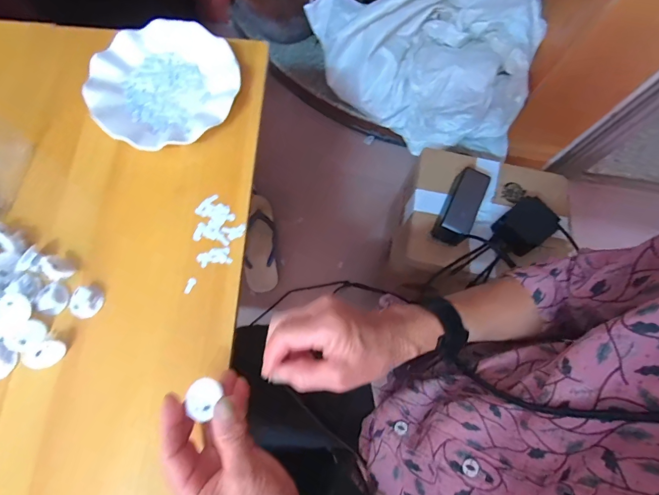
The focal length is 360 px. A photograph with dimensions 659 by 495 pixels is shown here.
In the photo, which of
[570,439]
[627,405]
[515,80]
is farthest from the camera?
[515,80]

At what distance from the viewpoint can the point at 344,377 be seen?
11.89 inches

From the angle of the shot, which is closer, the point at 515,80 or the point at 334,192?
the point at 515,80

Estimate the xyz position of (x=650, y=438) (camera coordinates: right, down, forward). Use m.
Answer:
(0.174, 0.104, 0.205)

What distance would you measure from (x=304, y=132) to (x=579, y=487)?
0.923 metres

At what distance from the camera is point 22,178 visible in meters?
0.427

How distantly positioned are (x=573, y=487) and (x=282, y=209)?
82.0 cm

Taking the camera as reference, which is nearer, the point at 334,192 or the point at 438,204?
the point at 438,204

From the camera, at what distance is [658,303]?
0.223 m

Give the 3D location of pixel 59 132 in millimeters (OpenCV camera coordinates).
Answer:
(-345, -147, 453)

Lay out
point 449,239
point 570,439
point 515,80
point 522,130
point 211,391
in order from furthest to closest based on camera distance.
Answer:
point 522,130 → point 515,80 → point 449,239 → point 211,391 → point 570,439

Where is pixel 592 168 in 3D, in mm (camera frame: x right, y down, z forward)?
(710, -213, 1015)

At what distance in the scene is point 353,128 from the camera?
107.6 cm

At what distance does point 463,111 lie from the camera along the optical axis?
0.822m

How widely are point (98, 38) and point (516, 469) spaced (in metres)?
0.679

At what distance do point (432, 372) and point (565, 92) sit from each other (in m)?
0.932

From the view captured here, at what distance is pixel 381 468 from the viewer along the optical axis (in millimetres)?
366

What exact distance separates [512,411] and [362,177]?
2.636ft

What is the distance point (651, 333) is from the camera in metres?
0.223

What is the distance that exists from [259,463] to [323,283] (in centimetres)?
66.0

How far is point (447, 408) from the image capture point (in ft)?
1.071

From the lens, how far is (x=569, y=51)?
847mm

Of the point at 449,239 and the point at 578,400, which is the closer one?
the point at 578,400
